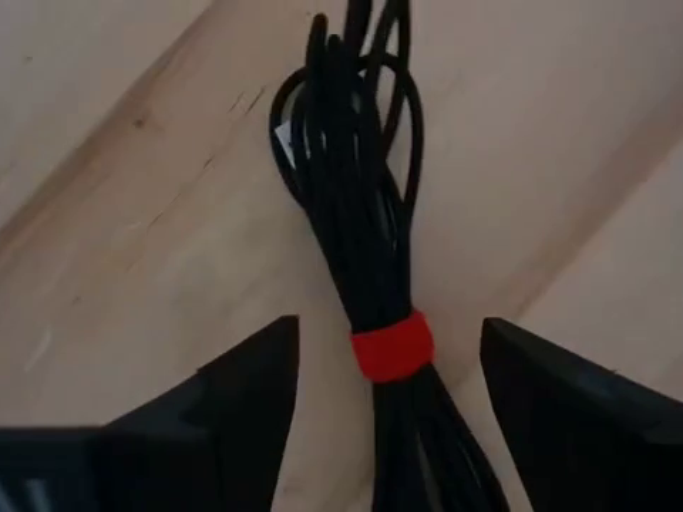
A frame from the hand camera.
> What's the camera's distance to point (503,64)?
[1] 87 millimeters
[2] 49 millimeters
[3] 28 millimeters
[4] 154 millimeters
4
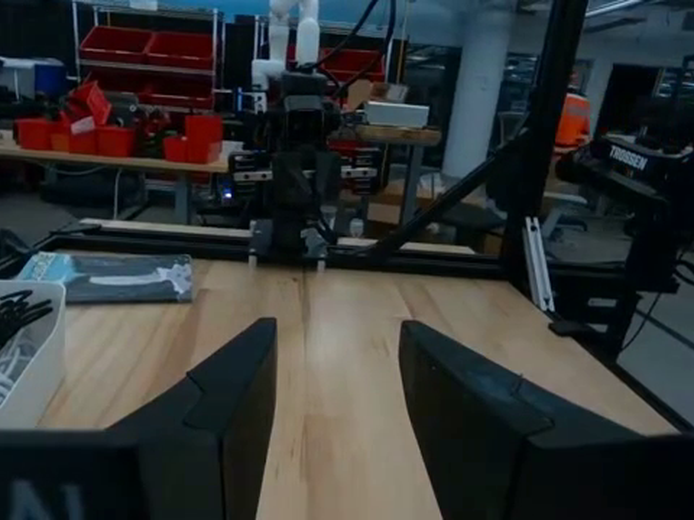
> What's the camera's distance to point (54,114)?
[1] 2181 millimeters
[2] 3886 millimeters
1
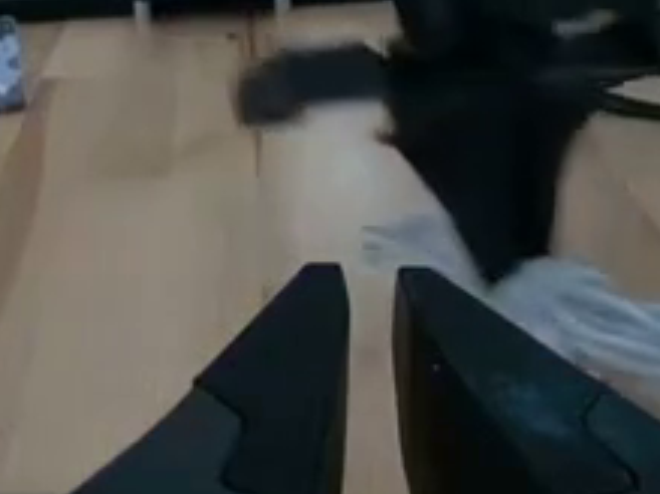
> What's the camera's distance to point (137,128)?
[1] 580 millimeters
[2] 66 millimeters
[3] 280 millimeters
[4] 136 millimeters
1
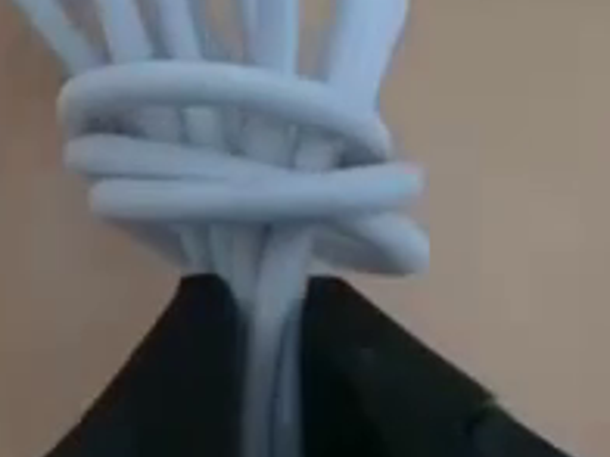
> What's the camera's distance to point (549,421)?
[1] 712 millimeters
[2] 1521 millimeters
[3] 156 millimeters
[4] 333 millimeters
3
